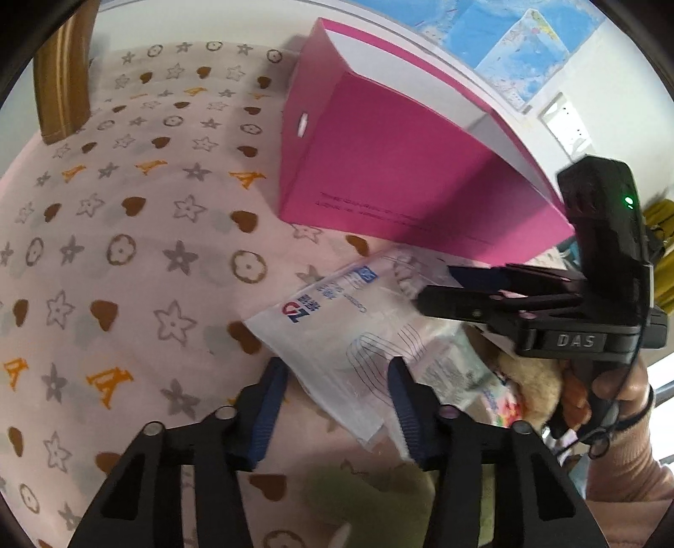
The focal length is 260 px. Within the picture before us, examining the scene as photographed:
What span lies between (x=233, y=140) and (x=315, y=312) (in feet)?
0.54

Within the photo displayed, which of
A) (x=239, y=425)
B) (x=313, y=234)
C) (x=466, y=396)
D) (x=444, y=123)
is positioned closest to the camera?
(x=239, y=425)

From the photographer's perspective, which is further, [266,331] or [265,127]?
[265,127]

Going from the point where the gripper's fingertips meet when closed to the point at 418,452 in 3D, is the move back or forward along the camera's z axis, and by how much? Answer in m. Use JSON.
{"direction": "back", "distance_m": 0.062}

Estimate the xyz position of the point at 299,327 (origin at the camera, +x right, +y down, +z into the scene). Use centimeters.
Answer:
(-2.0, 1.6, 13.1)

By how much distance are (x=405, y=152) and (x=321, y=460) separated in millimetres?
159

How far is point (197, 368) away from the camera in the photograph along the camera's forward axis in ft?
0.35

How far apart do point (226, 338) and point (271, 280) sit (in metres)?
0.04

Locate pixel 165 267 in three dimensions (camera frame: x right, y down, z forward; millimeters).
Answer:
(-94, -16, 118)

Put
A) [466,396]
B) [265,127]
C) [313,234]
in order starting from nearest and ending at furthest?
[466,396] < [313,234] < [265,127]

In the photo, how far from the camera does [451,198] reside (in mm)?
147

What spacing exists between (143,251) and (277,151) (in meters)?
0.14

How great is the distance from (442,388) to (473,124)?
392mm

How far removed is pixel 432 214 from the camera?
16.4 centimetres

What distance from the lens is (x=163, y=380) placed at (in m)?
0.10

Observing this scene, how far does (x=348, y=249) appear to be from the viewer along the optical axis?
0.17 meters

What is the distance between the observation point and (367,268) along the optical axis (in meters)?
0.17

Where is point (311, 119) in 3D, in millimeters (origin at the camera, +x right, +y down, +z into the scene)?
(-14, -90, 110)

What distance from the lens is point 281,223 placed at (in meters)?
0.16

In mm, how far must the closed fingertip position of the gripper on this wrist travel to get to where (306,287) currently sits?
47

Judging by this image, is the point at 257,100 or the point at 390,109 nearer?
the point at 390,109

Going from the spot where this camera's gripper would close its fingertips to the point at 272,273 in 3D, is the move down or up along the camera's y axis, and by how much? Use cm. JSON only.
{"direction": "up", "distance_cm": 4.7}

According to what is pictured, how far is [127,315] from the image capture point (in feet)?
0.33

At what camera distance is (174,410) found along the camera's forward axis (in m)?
0.09

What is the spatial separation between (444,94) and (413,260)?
27.7 cm

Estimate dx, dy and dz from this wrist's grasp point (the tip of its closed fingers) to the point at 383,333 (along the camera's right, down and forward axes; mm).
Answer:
(25, -14, 10)

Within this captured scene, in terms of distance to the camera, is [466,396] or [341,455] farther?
[466,396]
